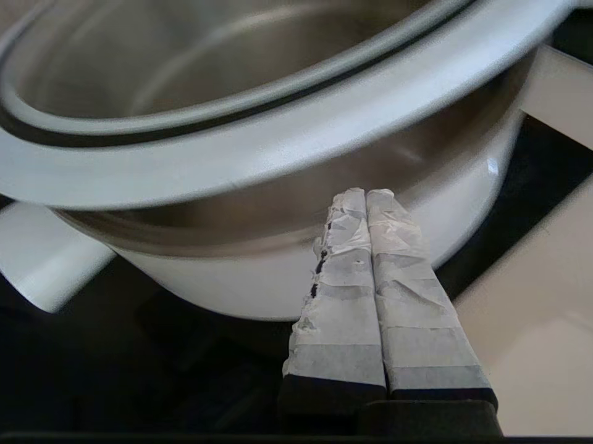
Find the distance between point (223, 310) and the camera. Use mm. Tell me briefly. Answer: The estimated depth of point (223, 310) from the camera is 254 millimetres.
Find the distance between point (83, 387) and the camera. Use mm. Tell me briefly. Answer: The estimated depth of point (83, 387) from the camera is 278 millimetres.
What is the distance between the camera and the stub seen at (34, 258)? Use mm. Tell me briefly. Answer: The range from the camera to the stub seen at (34, 258) is 223 millimetres.
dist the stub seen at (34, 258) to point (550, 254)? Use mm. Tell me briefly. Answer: The estimated distance from point (550, 254) to the stub seen at (34, 258) is 309 millimetres.
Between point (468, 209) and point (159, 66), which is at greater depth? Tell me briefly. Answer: Between point (468, 209) and point (159, 66), the more distant from the lens is point (159, 66).
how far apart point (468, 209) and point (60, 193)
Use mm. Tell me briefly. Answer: The 3D distance between point (468, 209) and point (60, 193) comes to 202 millimetres.
